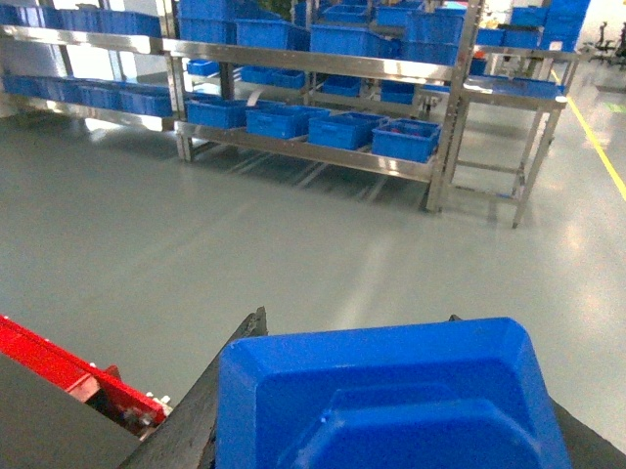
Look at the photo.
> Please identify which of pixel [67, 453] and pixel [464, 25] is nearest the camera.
pixel [67, 453]
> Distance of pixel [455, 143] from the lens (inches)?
93.7 inches
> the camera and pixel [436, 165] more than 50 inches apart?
yep
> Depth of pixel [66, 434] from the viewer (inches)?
15.3 inches
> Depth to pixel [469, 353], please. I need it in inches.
2.4 inches
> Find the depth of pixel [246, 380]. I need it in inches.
2.4 inches
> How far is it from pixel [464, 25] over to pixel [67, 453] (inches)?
93.1 inches
